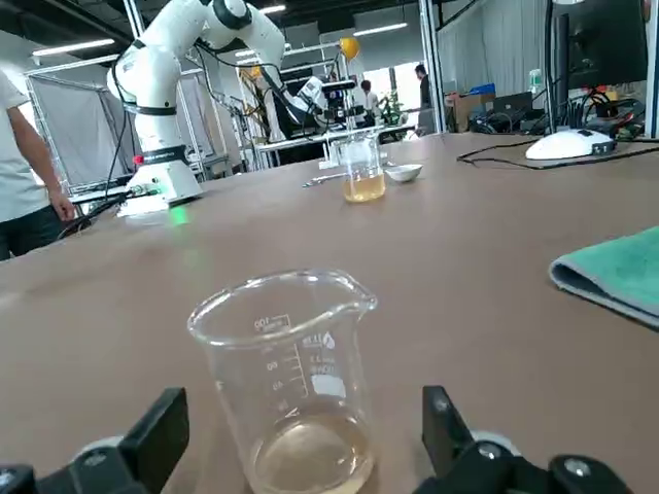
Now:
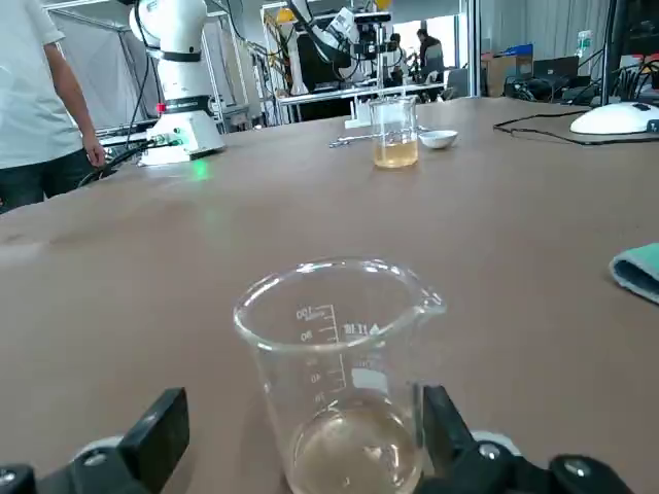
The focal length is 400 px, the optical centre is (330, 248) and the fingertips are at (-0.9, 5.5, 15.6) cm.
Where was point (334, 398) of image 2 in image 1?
[296, 405]
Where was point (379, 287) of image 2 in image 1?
[323, 294]
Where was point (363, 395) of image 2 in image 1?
[324, 401]
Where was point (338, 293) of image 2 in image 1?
[290, 304]
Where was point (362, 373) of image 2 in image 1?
[322, 379]
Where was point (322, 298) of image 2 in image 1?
[276, 310]
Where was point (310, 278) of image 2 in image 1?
[260, 292]
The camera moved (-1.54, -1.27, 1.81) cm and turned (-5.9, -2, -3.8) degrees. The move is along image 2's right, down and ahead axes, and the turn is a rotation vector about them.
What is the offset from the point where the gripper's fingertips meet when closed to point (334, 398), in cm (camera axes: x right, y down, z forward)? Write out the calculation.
In image 1: (296, 405)
Lens distortion: small
Without the rotation = (296, 405) rotated by (5.9, 2, 3.8) degrees = (302, 357)
Parallax in y = 357 - 398 = -41 px
Pixels from centre = 357 - 248 = 109 px
Depth = (focal length * move down - pixels from centre * move ahead) / parallax = (400 * (-1.27) - 109 * 1.81) / (-41) = (-508 - 197.29) / (-41) = -705.29 / (-41) = 17.2 cm
Right of the camera = (x - centre x) * depth / focal length = (334 - 330) * 17.2 / 400 = 0.2 cm
Down from the camera = (y - centre y) * depth / focal length = (398 - 248) * 17.2 / 400 = 6.5 cm
From the fingertips = (right, down, depth) - fingertips = (0.2, 6.5, 17.2) - (-0.9, 5.5, 15.6) = (1.1, 1.0, 1.6) cm
Is that point where the fingertips would close? no
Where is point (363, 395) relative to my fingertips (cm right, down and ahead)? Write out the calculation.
In image 1: (324, 401)
Lens distortion: small
Without the rotation = (324, 401) rotated by (5.9, 2, 3.8) degrees = (329, 355)
Parallax in y = 355 - 395 = -40 px
Pixels from centre = 355 - 248 = 107 px
Depth = (focal length * move down - pixels from centre * move ahead) / parallax = (400 * (-1.27) - 107 * 1.81) / (-40) = (-508 - 193.67) / (-40) = -701.67 / (-40) = 17.5 cm
Right of the camera = (x - centre x) * depth / focal length = (363 - 330) * 17.5 / 400 = 1.4 cm
Down from the camera = (y - centre y) * depth / focal length = (395 - 248) * 17.5 / 400 = 6.4 cm
From the fingertips = (right, down, depth) - fingertips = (1.4, 6.4, 17.5) - (-0.9, 5.5, 15.6) = (2.3, 0.9, 1.9) cm
Is that point where the fingertips would close? no
